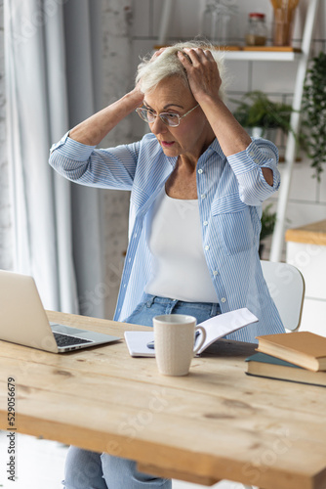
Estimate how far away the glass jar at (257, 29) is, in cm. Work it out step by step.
Opposite edges: (257, 12), (255, 46)
Actual size ≈ 17.1 cm
Apparent size = √((257 - 255)² + (46 - 12)²) = 34 px
Focal length ≈ 680 px
Depth = focal length × actual size / apparent size = 680 × 17.1 / 34 = 342.0 cm
